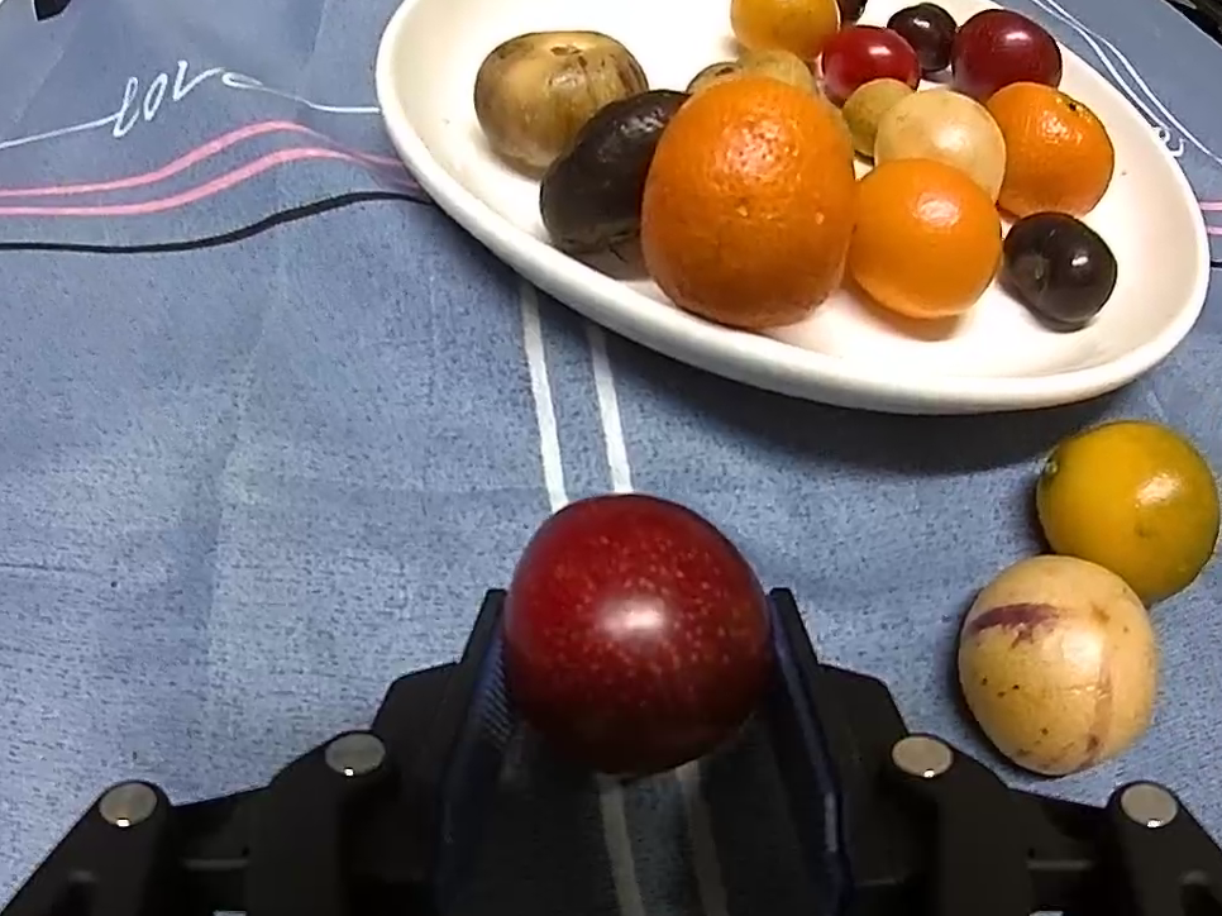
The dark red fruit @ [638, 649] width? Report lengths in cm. 3.6
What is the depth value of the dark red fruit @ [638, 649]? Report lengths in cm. 9.3
